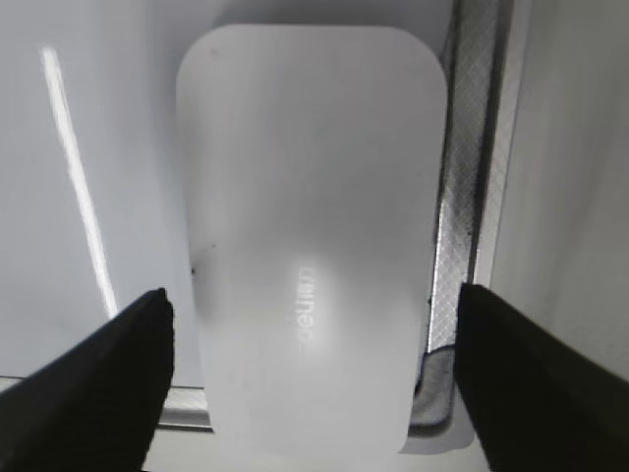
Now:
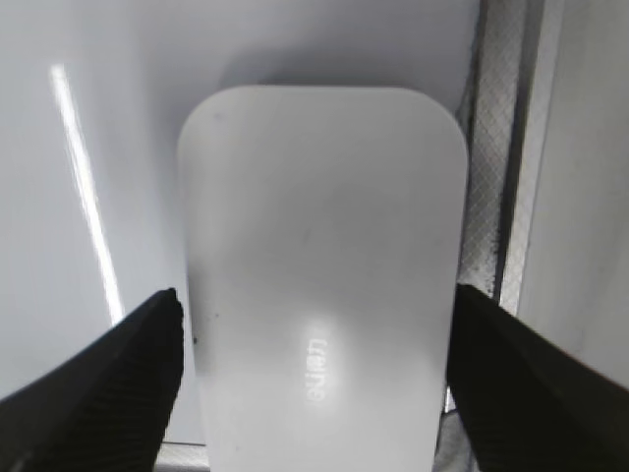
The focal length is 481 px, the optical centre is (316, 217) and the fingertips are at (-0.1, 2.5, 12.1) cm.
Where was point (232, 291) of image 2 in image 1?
[228, 225]
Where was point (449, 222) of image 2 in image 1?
[430, 156]
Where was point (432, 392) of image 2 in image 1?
[413, 336]
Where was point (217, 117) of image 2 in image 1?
[214, 55]
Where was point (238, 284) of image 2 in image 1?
[233, 218]
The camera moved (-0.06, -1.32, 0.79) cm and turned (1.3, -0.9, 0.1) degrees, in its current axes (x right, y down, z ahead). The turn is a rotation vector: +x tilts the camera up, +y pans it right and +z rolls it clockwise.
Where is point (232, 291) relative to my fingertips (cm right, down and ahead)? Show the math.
Same point in image 1: (228, 225)
Lens distortion: small
With the camera's turn undone = (228, 225) rotated by (-1.3, 0.9, -0.1) degrees = (236, 236)
Shift in y = 236 - 291 = -55 px
Pixels from centre = 236 - 217 = 19 px
Depth = (focal length * move down - pixels from centre * move ahead) / shift = (481 * (-1.32) - 19 * 0.79) / (-55) = (-634.92 - 15.01) / (-55) = -649.93 / (-55) = 11.8 cm
Right of the camera = (x - centre x) * depth / focal length = (232 - 316) * 11.8 / 481 = -2.1 cm
Down from the camera = (y - centre y) * depth / focal length = (291 - 217) * 11.8 / 481 = 1.8 cm
Offset = (right, down, depth) - fingertips = (-2.1, 1.8, 11.8) - (-0.1, 2.5, 12.1) = (-2.0, -0.7, -0.3) cm
Would the fingertips close on that exact spot? yes
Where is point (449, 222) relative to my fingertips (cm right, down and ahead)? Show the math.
Same point in image 1: (430, 156)
Lens distortion: small
With the camera's turn undone = (430, 156) rotated by (-1.3, 0.9, -0.1) degrees = (438, 167)
Shift in y = 167 - 222 = -55 px
Pixels from centre = 167 - 217 = -50 px
Depth = (focal length * move down - pixels from centre * move ahead) / shift = (481 * (-1.32) - (-50) * 0.79) / (-55) = (-634.92 - (-39.5)) / (-55) = -595.42 / (-55) = 10.8 cm
Right of the camera = (x - centre x) * depth / focal length = (449 - 316) * 10.8 / 481 = 3.0 cm
Down from the camera = (y - centre y) * depth / focal length = (222 - 217) * 10.8 / 481 = 0.1 cm
Offset = (right, down, depth) - fingertips = (3.0, 0.1, 10.8) - (-0.1, 2.5, 12.1) = (3.1, -2.4, -1.3) cm
Would the fingertips close on that exact spot? no
